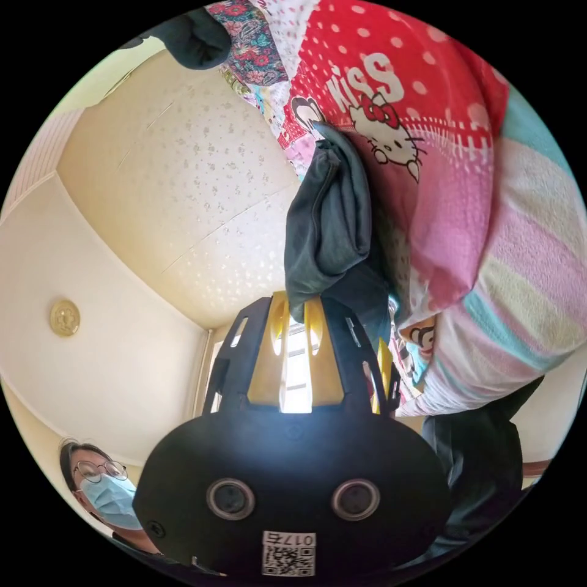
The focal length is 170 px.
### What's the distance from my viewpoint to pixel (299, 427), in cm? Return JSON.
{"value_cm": 4.5}

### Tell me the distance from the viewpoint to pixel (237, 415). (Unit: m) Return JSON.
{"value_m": 0.047}

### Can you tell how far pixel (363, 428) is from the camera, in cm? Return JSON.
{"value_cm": 4.3}

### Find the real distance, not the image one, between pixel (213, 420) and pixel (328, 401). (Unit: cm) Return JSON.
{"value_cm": 4.2}

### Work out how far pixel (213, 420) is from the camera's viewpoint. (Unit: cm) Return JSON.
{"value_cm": 4.5}

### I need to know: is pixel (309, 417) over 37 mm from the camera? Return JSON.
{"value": true}

